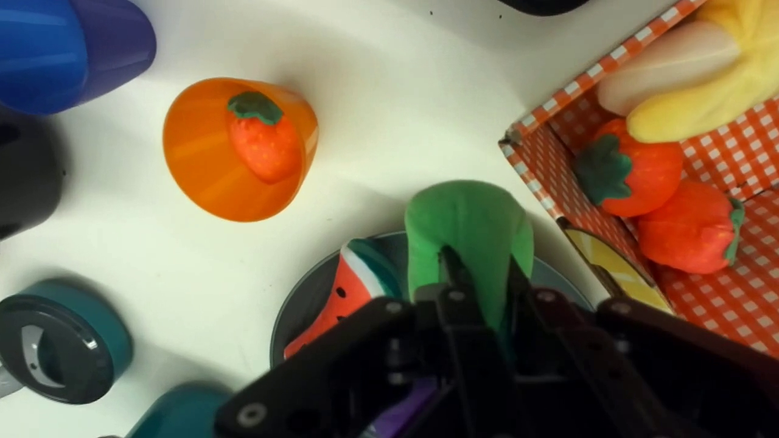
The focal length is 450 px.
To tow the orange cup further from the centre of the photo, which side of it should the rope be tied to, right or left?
left
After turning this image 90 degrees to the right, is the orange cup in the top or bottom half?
top
